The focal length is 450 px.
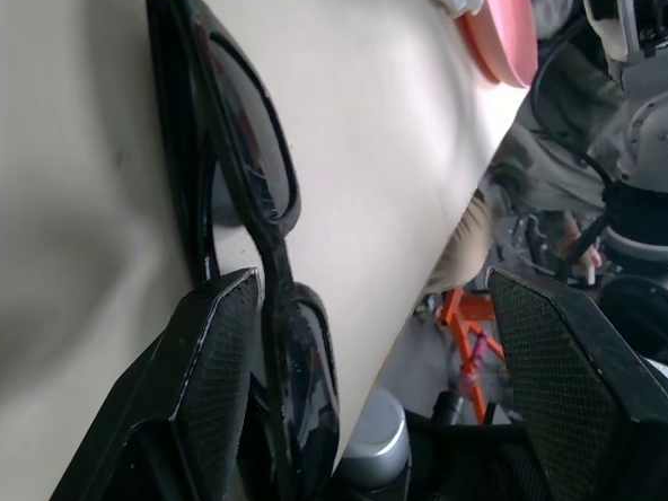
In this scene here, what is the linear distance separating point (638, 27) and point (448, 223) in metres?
0.15

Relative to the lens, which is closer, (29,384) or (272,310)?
(29,384)

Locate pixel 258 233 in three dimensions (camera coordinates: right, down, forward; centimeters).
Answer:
(-1.8, -0.4, 10.8)

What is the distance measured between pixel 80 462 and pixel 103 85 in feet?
0.29

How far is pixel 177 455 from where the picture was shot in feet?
0.20

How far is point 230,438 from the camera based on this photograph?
3.38 inches

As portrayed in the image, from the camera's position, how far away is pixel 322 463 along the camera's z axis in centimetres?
12.2

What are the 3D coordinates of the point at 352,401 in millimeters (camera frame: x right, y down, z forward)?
(7, 60, 177)

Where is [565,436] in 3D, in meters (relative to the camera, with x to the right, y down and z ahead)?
(0.037, 0.030, 0.071)

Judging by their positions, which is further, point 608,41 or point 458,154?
point 458,154

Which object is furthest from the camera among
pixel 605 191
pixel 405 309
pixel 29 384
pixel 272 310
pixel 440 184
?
pixel 605 191

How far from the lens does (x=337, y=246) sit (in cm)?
18.3

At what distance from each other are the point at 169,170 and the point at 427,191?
181mm

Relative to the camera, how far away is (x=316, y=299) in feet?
0.45

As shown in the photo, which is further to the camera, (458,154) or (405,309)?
(458,154)

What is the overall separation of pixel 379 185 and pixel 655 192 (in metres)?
0.20

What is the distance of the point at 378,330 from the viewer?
20.1 cm

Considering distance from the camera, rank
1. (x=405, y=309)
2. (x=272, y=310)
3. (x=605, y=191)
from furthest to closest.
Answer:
(x=605, y=191) → (x=405, y=309) → (x=272, y=310)

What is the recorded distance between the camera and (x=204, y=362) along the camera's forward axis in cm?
7.2

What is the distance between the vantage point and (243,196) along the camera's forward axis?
107mm

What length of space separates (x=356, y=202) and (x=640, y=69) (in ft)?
0.63

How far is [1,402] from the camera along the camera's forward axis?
3.26 inches

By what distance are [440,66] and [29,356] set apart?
30.4 centimetres
